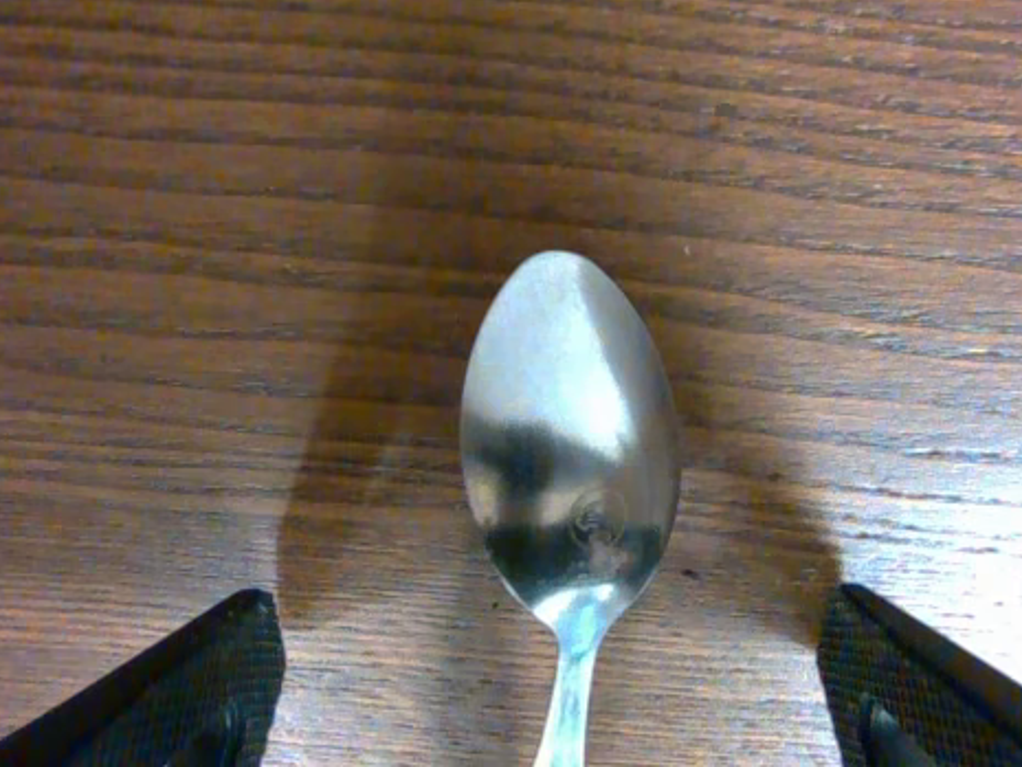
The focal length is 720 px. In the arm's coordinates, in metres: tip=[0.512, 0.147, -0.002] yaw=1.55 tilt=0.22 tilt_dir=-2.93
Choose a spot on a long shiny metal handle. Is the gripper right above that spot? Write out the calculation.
Long shiny metal handle: at (565, 726)
Going straight down, the gripper lands at: (549, 625)
Gap right in the image ≈ 0.002 m
Gap up in the image ≈ -0.005 m
Image right, in the arm's axes = (cos(yaw), sin(yaw)) = (cos(1.55), sin(1.55)) = (0.021, 1.000)
Image up, in the arm's axes = (-sin(yaw), cos(yaw)) = (-1.000, 0.021)
Move = gap right * image right + gap up * image up = 0.002 * (0.021, 1.000) + (-0.005) * (-1.000, 0.021) = (0.005, 0.002) m
Goal = tip + move = (0.512, 0.147) + (0.005, 0.002) = (0.517, 0.149) m
Length of the move = sqrt(0.005^2 + 0.002^2) = 0.005 m
Lined up (within 0.02 m)? 0.005 < 0.02, so yes
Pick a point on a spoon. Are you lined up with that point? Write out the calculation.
Spoon: at (570, 467)
Going straight down, the gripper lands at: (549, 625)
Gap right in the image ≈ 0.002 m
Gap up in the image ≈ 0.027 m
Image right, in the arm's axes = (cos(yaw), sin(yaw)) = (cos(1.55), sin(1.55)) = (0.021, 1.000)
Image up, in the arm's axes = (-sin(yaw), cos(yaw)) = (-1.000, 0.021)
Move = gap right * image right + gap up * image up = 0.002 * (0.021, 1.000) + 0.027 * (-1.000, 0.021) = (-0.027, 0.003) m
Goal = tip + move = (0.512, 0.147) + (-0.027, 0.003) = (0.485, 0.150) m
Length of the move = sqrt((-0.027)^2 + 0.003^2) = 0.027 m
Lined up (within 0.02 m)? 0.027 >= 0.02, so no
